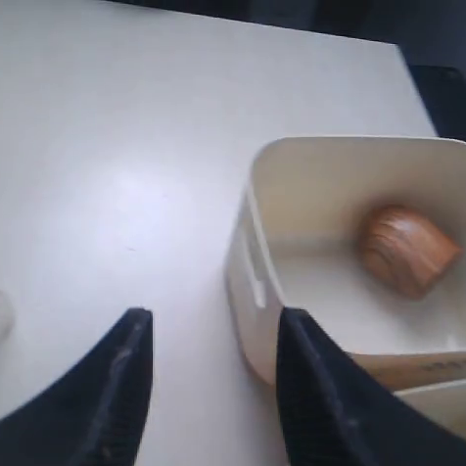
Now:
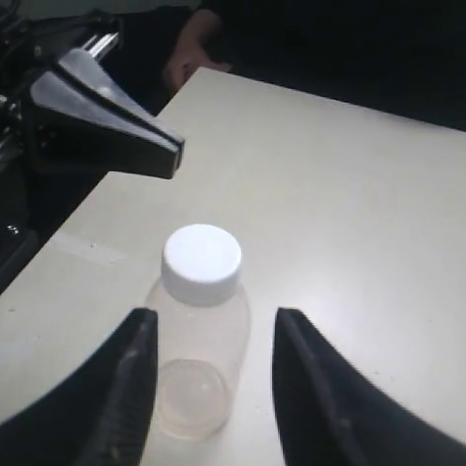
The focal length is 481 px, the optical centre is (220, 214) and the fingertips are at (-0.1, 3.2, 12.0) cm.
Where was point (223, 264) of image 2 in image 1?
out of view
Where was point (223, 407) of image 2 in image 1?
[7, 312]
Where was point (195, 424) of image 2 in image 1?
out of view
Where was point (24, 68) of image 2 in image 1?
out of view
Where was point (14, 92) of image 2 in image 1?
out of view
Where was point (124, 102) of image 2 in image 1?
out of view
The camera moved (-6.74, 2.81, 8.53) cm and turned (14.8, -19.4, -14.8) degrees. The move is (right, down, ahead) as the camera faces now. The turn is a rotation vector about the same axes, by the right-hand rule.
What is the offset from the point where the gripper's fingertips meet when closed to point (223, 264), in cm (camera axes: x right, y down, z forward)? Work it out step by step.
Match in image 1: out of view, so can't triangulate
Depth ≈ 22.8 cm
Right of the camera = (x − centre x) × depth ÷ focal length = (223 − 220) × 22.8 ÷ 481 = 0.1 cm
Down from the camera = (y − centre y) × depth ÷ focal length = (264 − 214) × 22.8 ÷ 481 = 2.4 cm
Offset = (right, down, depth) − fingertips = (0.1, 2.4, 22.8) − (-0.1, 3.2, 12.0) = (0.2, -0.8, 10.8) cm
Between the fingers? no
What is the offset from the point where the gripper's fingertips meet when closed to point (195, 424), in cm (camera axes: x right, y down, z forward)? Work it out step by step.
Match in image 1: out of view, so can't triangulate
Depth ≈ 31.7 cm
Right of the camera = (x − centre x) × depth ÷ focal length = (195 − 220) × 31.7 ÷ 481 = -1.6 cm
Down from the camera = (y − centre y) × depth ÷ focal length = (424 − 214) × 31.7 ÷ 481 = 13.8 cm
Offset = (right, down, depth) − fingertips = (-1.6, 13.8, 31.7) − (-0.1, 3.2, 12.0) = (-1.5, 10.6, 19.7) cm
Between the fingers? no
